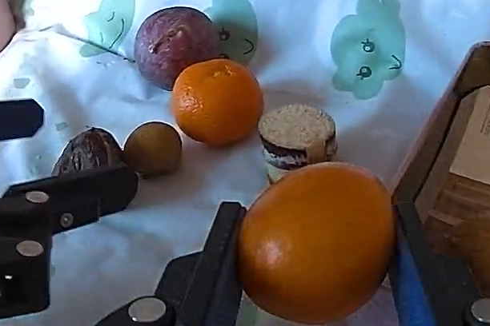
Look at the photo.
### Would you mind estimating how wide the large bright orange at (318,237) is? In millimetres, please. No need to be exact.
34 mm.

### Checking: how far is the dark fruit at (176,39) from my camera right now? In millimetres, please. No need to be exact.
262 mm.

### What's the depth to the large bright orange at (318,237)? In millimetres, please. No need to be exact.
98 mm.

